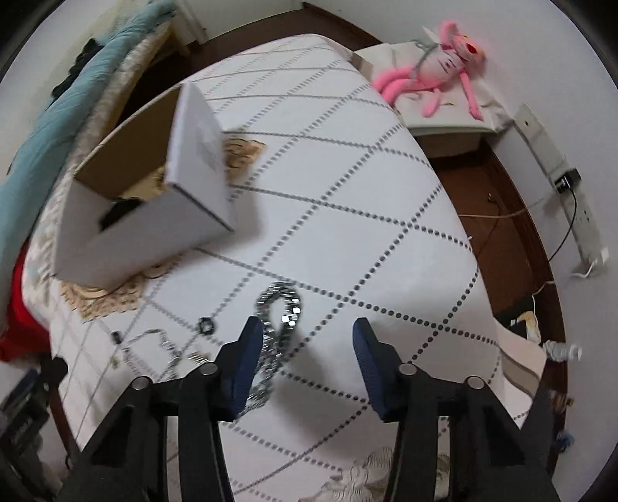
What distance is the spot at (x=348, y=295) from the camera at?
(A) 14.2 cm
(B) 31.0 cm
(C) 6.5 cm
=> A
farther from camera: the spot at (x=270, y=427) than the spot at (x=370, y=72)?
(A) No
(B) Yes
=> A
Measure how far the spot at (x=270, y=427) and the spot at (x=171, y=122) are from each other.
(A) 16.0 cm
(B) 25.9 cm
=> B
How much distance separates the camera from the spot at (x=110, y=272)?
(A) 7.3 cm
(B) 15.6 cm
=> B
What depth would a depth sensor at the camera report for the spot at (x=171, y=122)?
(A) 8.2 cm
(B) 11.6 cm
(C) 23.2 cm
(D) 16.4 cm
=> D
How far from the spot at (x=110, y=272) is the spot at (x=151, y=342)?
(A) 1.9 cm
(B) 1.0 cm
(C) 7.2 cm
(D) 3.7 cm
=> C
